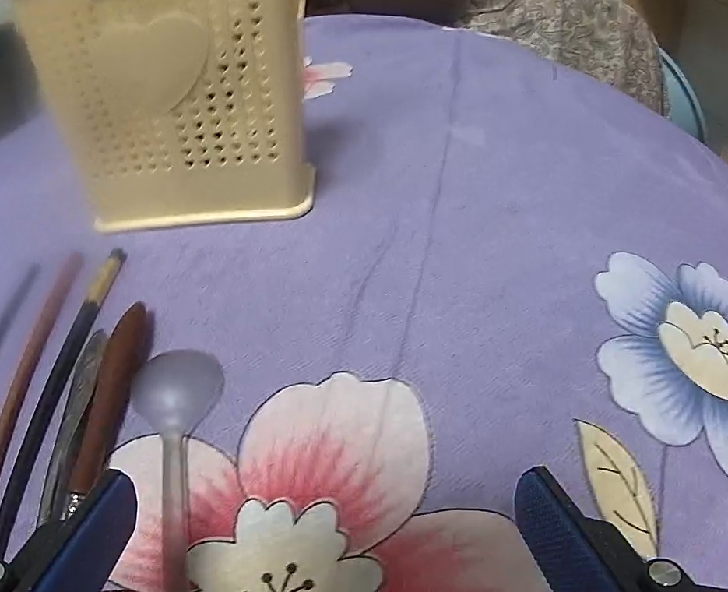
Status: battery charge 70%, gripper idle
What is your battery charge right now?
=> 70%
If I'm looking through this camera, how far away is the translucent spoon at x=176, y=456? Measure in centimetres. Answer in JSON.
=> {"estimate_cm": 15.3}
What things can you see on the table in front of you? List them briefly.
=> Perforated holder, spoon, several thin sticks or handles
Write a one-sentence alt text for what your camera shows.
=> A gripper reaches over a purple floral tablecloth with a pale yellow perforated holder, a translucent spoon and a row of slim utensils on the left.
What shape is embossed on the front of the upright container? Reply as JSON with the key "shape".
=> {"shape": "heart"}
